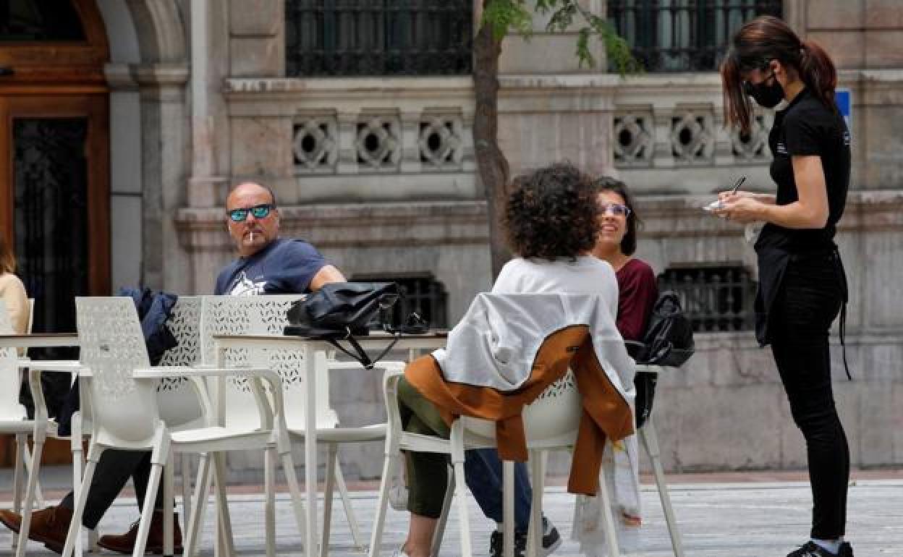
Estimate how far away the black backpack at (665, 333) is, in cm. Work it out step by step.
Edges: (665, 290), (665, 366)
Physical size ≈ 28.6 cm
Size in the image = 366 - 290 = 76 px
Focal length ≈ 5170 px
Depth = focal length · physical size / size in the image = 5170 · 28.6 / 76 = 1945.6 cm
